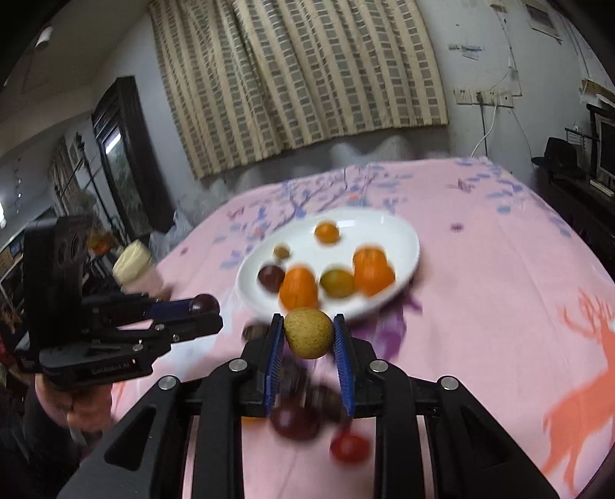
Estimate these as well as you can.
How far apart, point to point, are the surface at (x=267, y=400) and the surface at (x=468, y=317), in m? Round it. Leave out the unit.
0.22
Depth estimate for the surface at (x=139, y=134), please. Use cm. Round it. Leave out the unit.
115
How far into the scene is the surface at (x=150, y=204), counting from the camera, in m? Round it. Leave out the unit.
1.37
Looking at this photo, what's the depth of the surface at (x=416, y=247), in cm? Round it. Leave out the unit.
27
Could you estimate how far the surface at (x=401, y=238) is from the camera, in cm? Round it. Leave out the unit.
32
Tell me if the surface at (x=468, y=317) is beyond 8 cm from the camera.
Yes.
